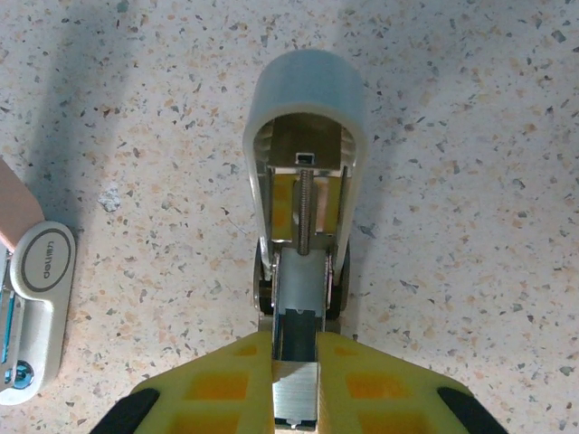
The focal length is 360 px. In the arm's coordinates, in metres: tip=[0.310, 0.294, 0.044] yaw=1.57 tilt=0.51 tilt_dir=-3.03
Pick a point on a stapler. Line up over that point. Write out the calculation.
Stapler: pixel (308, 136)
Spot straight below the gripper: (296, 352)
Error right in the image: about 0.005 m
Error up in the image: about 0.050 m
Image right, in the arm's axes = (cos(yaw), sin(yaw)) = (cos(1.57), sin(1.57)) = (0.001, 1.000)
Image up, in the arm's axes = (-sin(yaw), cos(yaw)) = (-1.000, 0.001)
Move = error right * image right + error up * image up = 0.005 * (0.001, 1.000) + 0.050 * (-1.000, 0.001) = (-0.050, 0.005) m
Target = tip + move = (0.310, 0.294) + (-0.050, 0.005) = (0.260, 0.299) m
Distance to move = sqrt((-0.050)^2 + 0.005^2) = 0.050 m
Lined up before the move (within 0.02 m)? 0.050 >= 0.02, so no
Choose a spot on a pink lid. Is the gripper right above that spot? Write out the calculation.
Pink lid: pixel (16, 207)
Spot straight below the gripper: (296, 352)
Error right in the image: about -0.081 m
Error up in the image: about 0.039 m
Image right, in the arm's axes = (cos(yaw), sin(yaw)) = (cos(1.57), sin(1.57)) = (0.001, 1.000)
Image up, in the arm's axes = (-sin(yaw), cos(yaw)) = (-1.000, 0.001)
Move = error right * image right + error up * image up = -0.081 * (0.001, 1.000) + 0.039 * (-1.000, 0.001) = (-0.039, -0.081) m
Target = tip + move = (0.310, 0.294) + (-0.039, -0.081) = (0.271, 0.213) m
Distance to move = sqrt((-0.039)^2 + (-0.081)^2) = 0.090 m
Lined up (within 0.02 m)? 0.090 >= 0.02, so no
